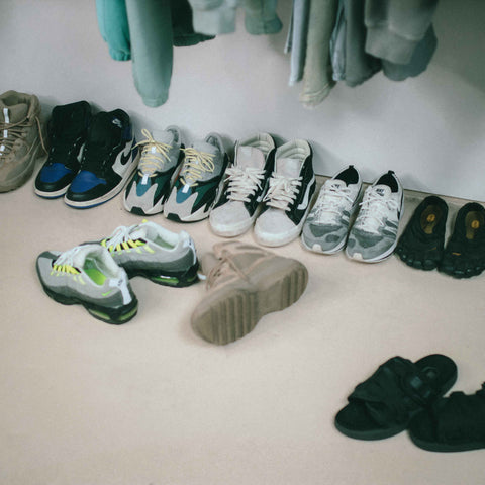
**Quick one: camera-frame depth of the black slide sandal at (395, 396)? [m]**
~1.38 m

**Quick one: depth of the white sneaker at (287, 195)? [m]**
~1.72 m

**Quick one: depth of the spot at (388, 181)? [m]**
~1.73 m

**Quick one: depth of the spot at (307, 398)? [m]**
~1.42 m

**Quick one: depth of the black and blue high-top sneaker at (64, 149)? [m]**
~1.89 m

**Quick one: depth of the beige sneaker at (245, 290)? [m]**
~1.44 m

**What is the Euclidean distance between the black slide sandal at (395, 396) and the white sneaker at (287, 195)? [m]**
~0.57 m

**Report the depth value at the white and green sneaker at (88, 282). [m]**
~1.51 m

